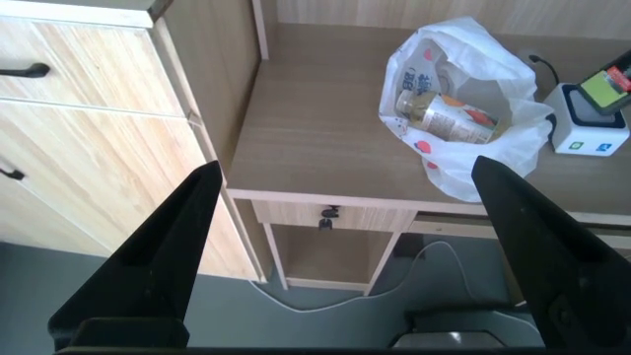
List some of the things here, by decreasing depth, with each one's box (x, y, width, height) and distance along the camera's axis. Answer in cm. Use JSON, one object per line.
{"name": "light wooden drawer cabinet", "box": [0, 177, 110, 79], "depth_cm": 91.5}
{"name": "light wooden drawer cabinet", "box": [0, 101, 205, 150], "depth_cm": 60.9}
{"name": "light wooden drawer cabinet", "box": [252, 200, 164, 32], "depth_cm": 60.2}
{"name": "white plastic bag", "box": [380, 17, 173, 185], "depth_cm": 58.8}
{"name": "clear plastic bottle", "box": [395, 90, 113, 54], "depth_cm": 53.5}
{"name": "light wooden drawer cabinet", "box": [0, 17, 184, 99], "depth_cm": 39.5}

